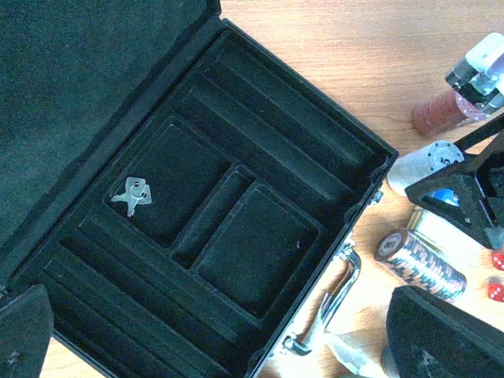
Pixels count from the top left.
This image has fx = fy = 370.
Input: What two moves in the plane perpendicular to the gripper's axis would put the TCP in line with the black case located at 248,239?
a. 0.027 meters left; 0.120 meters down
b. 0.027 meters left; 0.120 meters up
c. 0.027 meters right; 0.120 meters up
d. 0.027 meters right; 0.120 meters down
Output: d
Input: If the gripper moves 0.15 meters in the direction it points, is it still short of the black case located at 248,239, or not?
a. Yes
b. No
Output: a
